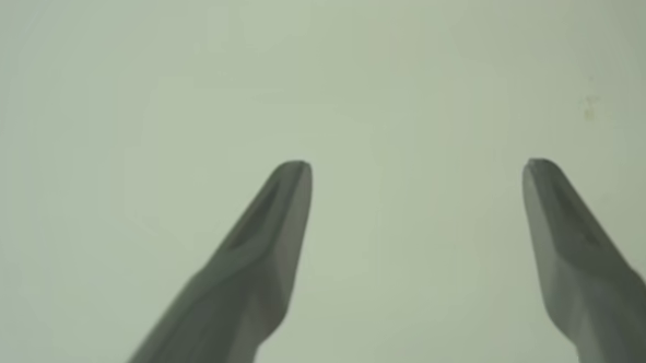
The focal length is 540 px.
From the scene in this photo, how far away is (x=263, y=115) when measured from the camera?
619 mm

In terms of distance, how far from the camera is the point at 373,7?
551 mm

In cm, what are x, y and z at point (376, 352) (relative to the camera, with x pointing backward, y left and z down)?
(-79.6, -7.9, 25.1)

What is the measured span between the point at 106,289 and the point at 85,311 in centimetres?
4.7

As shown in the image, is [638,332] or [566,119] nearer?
[638,332]

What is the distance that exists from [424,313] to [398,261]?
0.100m

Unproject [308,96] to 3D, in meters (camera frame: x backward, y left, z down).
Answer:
(-0.605, 0.014, -0.094)

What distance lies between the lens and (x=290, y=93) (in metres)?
0.605

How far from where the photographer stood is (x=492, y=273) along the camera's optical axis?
718mm

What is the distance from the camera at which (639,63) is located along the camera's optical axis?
0.560 m

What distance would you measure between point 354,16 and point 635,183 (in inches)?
16.50

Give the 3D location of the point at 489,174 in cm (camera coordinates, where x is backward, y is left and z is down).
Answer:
(-64.1, -20.5, -0.9)

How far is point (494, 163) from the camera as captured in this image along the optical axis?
633mm

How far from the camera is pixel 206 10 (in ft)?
1.854

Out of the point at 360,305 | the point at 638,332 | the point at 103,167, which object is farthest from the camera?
the point at 360,305

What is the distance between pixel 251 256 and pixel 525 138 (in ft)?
1.919

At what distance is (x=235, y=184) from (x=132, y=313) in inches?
9.54

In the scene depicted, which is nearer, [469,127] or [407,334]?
[469,127]

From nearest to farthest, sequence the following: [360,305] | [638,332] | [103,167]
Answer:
[638,332] → [103,167] → [360,305]

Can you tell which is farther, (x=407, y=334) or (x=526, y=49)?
(x=407, y=334)

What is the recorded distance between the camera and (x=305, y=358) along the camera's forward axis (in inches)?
31.64

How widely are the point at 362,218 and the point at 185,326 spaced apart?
1.991ft

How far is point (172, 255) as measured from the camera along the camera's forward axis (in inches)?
28.31
